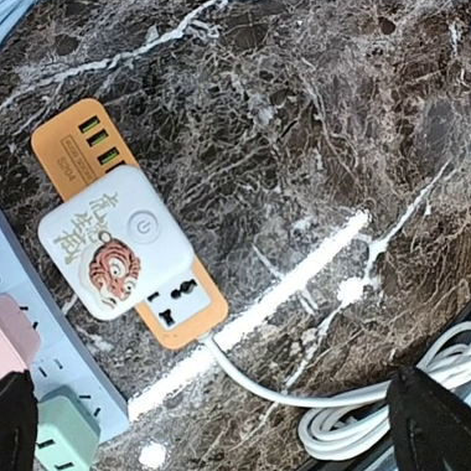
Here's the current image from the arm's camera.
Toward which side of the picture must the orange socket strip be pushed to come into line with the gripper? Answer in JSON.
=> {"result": "right"}
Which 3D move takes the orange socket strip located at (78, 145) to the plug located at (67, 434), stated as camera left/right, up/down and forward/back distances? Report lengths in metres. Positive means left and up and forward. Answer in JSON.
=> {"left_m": 0.002, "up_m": -0.159, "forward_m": -0.044}
